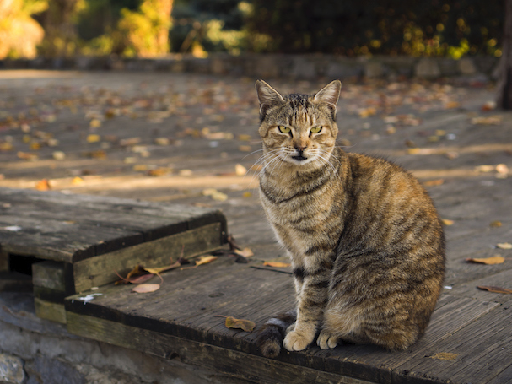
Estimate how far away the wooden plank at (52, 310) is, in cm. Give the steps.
Opposite edges: (34, 306), (65, 314)
Actual size ≈ 17.6 cm
Size in the image = √((65 − 34)² + (314 − 306)²) = 32 px
Focal length ≈ 580 px
Depth = focal length × actual size / size in the image = 580 × 17.6 / 32 = 319.0 cm
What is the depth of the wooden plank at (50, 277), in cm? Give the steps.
Opposite edges: (32, 276), (64, 276)
Actual size ≈ 17.5 cm
Size in the image = 64 − 32 = 32 px
Depth = focal length × actual size / size in the image = 580 × 17.5 / 32 = 317.2 cm
